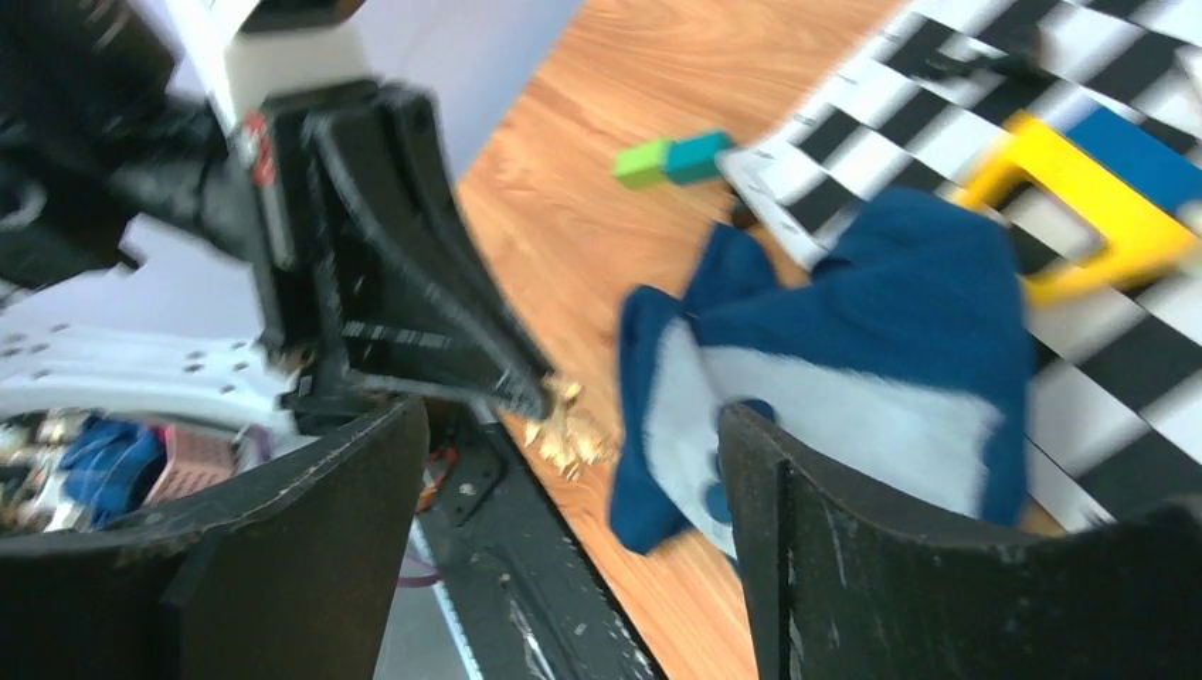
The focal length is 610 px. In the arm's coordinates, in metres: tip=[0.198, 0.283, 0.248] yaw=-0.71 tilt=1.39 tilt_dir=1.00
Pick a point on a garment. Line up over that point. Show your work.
Garment: at (878, 357)
Where the gripper would land: (864, 530)
Error right in the image ~ 0.038 m
Error up in the image ~ 0.063 m
Image right, in the arm's axes = (cos(yaw), sin(yaw)) = (cos(-0.71), sin(-0.71)) = (0.758, -0.652)
Image up, in the arm's axes = (-sin(yaw), cos(yaw)) = (0.652, 0.758)
Move = error right * image right + error up * image up = 0.038 * (0.758, -0.652) + 0.063 * (0.652, 0.758) = (0.070, 0.023) m
New position = tip + move = (0.198, 0.283) + (0.070, 0.023) = (0.268, 0.306) m
Distance to move = sqrt(0.070**2 + 0.023**2) = 0.074 m
Lined up already (within 0.02 m)? 0.074 >= 0.02, so no
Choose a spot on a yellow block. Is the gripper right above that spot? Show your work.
Yellow block: at (1150, 241)
Where the gripper would land: (864, 530)
Error right in the image ~ 0.146 m
Error up in the image ~ 0.098 m
Image right, in the arm's axes = (cos(yaw), sin(yaw)) = (cos(-0.71), sin(-0.71)) = (0.758, -0.652)
Image up, in the arm's axes = (-sin(yaw), cos(yaw)) = (0.652, 0.758)
Move = error right * image right + error up * image up = 0.146 * (0.758, -0.652) + 0.098 * (0.652, 0.758) = (0.175, -0.021) m
New position = tip + move = (0.198, 0.283) + (0.175, -0.021) = (0.373, 0.262) m
Distance to move = sqrt(0.175**2 + (-0.021)**2) = 0.176 m
Lined up (within 0.02 m)? 0.176 >= 0.02, so no
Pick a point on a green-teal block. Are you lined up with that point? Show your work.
Green-teal block: at (637, 170)
Where the gripper would land: (864, 530)
Error right in the image ~ -0.114 m
Error up in the image ~ 0.287 m
Image right, in the arm's axes = (cos(yaw), sin(yaw)) = (cos(-0.71), sin(-0.71)) = (0.758, -0.652)
Image up, in the arm's axes = (-sin(yaw), cos(yaw)) = (0.652, 0.758)
Move = error right * image right + error up * image up = -0.114 * (0.758, -0.652) + 0.287 * (0.652, 0.758) = (0.101, 0.292) m
New position = tip + move = (0.198, 0.283) + (0.101, 0.292) = (0.299, 0.575) m
Distance to move = sqrt(0.101**2 + 0.292**2) = 0.309 m
Lined up (within 0.02 m)? 0.309 >= 0.02, so no
